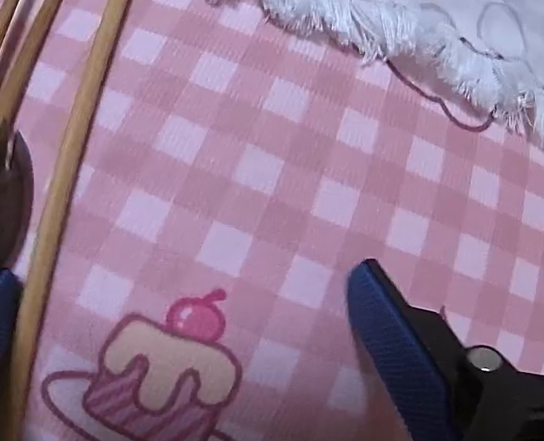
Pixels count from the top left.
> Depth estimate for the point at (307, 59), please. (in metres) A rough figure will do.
0.14
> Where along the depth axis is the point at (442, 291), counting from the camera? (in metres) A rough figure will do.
0.13
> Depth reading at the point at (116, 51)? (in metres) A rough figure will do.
0.13
